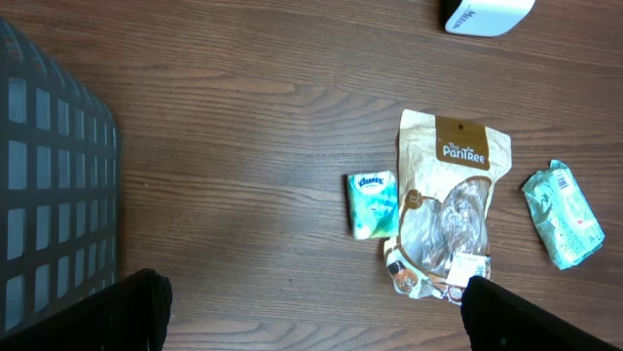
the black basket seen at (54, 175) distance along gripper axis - 4.5 inches
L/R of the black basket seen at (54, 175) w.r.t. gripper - left
